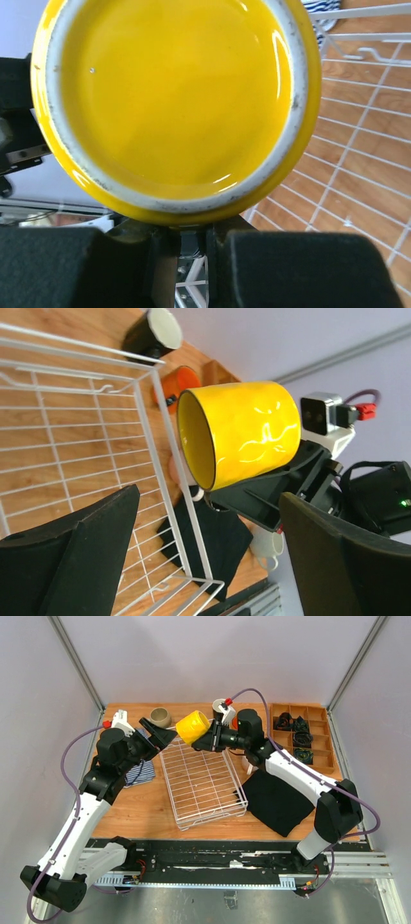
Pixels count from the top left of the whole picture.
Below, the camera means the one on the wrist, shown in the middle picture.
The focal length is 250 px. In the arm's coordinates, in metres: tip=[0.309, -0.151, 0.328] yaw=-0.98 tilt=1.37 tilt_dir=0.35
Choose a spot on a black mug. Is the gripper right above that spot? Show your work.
Black mug: at (154, 330)
Spot straight below the gripper: (33, 529)
Error right in the image ≈ 0.069 m
Error up in the image ≈ 0.355 m
Image right, in the arm's axes = (cos(yaw), sin(yaw)) = (cos(-0.98), sin(-0.98)) = (0.557, -0.830)
Image up, in the arm's axes = (-sin(yaw), cos(yaw)) = (0.830, 0.557)
Move = error right · image right + error up · image up = 0.069 · (0.557, -0.830) + 0.355 · (0.830, 0.557) = (0.333, 0.140) m
New position = tip + move = (0.309, -0.151) + (0.333, 0.140) = (0.642, -0.011) m
Length of the move = √(0.333² + 0.140²) = 0.361 m
Lined up (within 0.02 m)? 0.361 ≥ 0.02, so no
